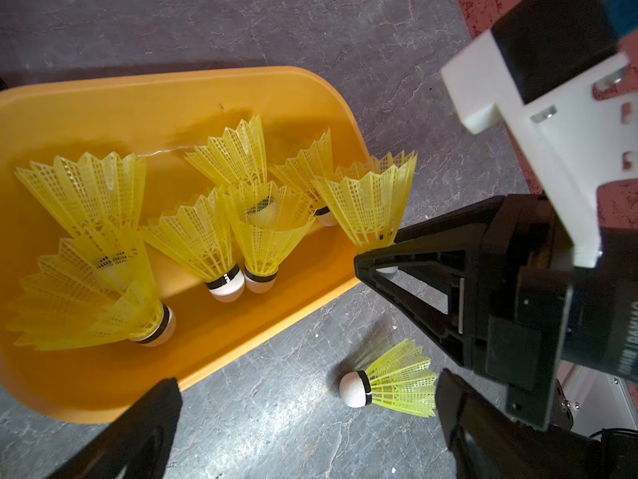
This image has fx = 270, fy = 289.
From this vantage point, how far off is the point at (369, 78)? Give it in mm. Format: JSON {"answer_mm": 342}
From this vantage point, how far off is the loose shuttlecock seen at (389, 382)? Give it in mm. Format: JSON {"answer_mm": 242}
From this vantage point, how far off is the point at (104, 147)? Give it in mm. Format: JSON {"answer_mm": 174}
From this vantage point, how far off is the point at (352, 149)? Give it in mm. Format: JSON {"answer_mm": 234}
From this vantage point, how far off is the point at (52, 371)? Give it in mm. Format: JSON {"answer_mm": 123}
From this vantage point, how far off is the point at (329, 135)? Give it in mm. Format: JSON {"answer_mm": 225}
